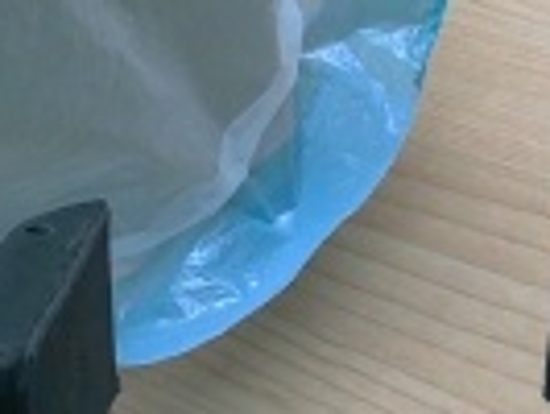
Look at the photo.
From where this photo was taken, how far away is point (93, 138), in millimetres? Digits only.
135

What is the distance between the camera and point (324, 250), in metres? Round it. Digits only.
0.22

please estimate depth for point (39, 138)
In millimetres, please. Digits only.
132

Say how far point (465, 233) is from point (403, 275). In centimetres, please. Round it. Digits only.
2

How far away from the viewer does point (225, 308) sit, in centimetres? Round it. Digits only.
16

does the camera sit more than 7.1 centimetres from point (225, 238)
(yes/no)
Yes.

